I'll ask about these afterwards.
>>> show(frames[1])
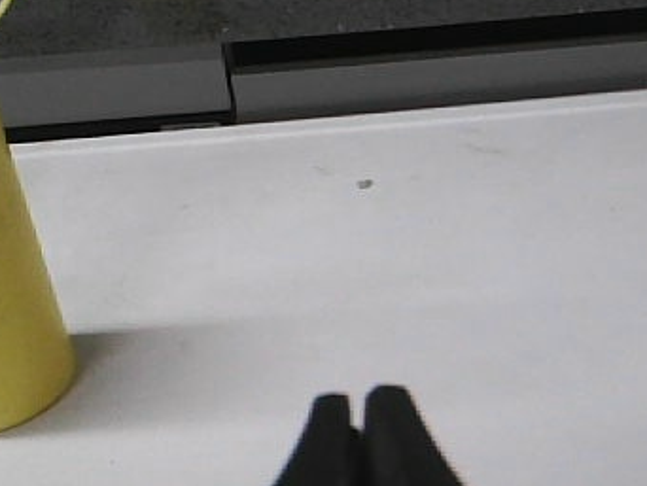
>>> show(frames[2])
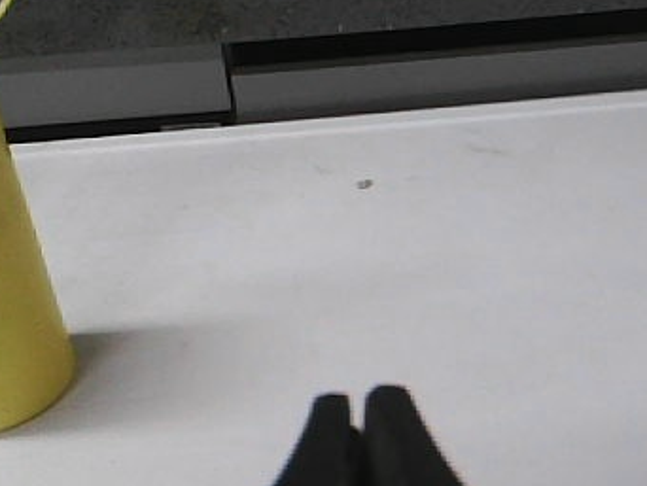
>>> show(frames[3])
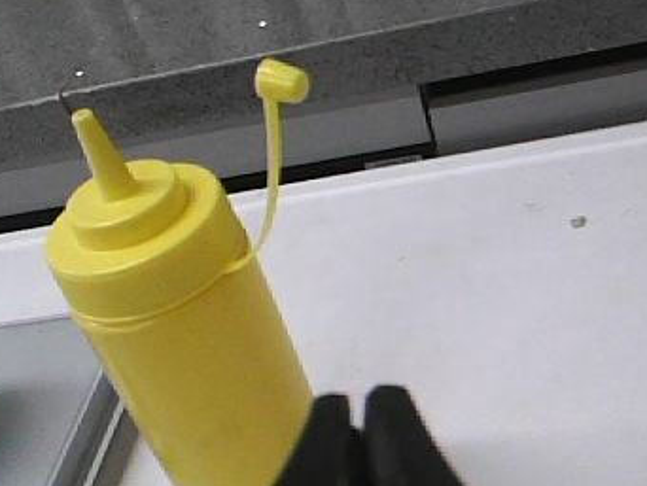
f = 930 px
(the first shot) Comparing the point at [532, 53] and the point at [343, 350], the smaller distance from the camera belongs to the point at [343, 350].
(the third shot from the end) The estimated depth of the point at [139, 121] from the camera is 61.5 cm.
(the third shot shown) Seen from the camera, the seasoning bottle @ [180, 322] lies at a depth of 30.2 cm.
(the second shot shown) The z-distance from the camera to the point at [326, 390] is 37.8 cm.
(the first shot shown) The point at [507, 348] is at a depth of 38.6 cm.
